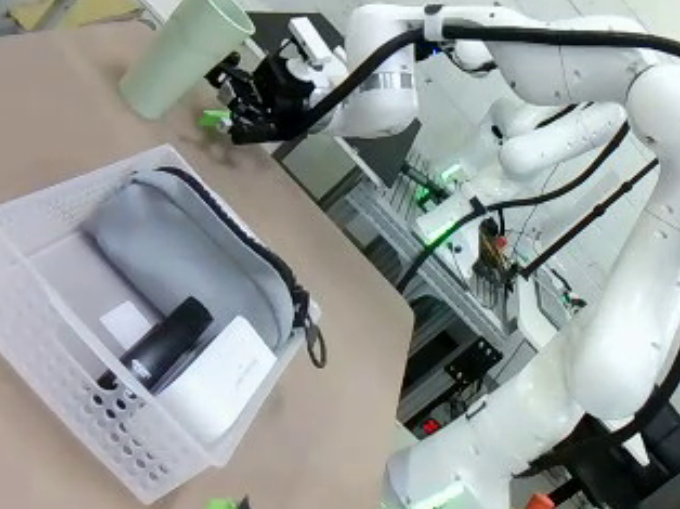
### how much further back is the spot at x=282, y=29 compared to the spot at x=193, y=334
About 1.41 meters.

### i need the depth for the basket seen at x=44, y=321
About 0.46 meters.

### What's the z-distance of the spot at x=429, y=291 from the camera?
About 2.04 meters.

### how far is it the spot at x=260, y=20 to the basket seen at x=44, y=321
About 1.59 meters.

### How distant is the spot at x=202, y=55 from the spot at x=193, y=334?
About 0.41 meters.

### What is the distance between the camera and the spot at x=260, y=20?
About 1.92 meters.

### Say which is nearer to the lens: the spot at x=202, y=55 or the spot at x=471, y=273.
The spot at x=202, y=55.

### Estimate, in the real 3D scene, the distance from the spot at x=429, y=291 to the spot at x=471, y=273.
About 0.12 meters.

